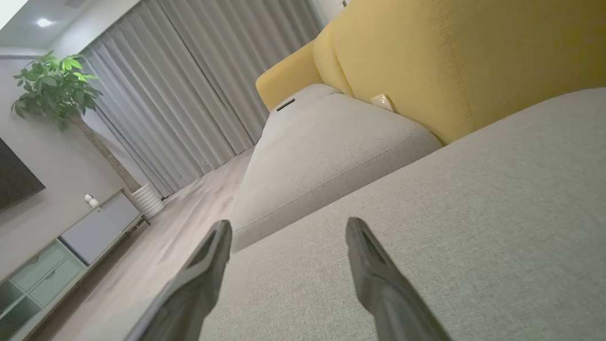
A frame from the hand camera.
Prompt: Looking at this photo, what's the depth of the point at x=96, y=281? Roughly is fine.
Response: 2.2 meters

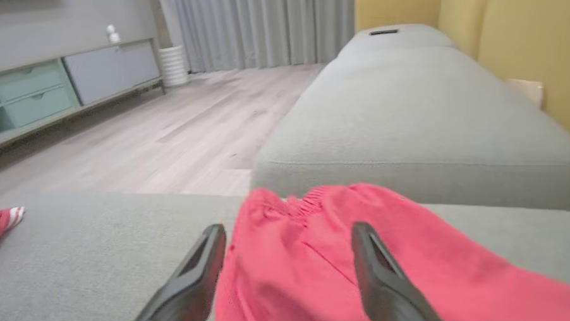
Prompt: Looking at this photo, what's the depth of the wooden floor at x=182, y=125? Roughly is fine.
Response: 2.1 meters

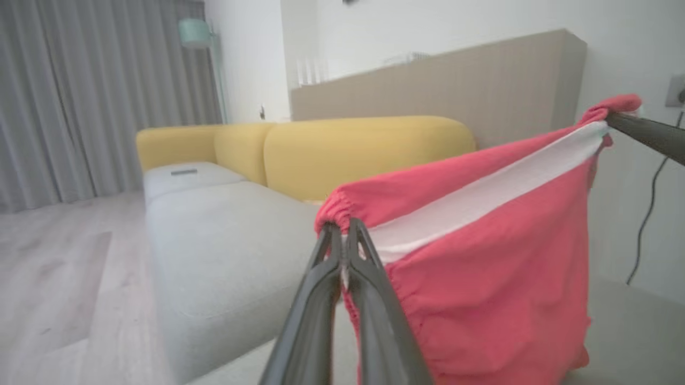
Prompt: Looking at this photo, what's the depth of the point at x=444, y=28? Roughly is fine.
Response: 1.1 meters

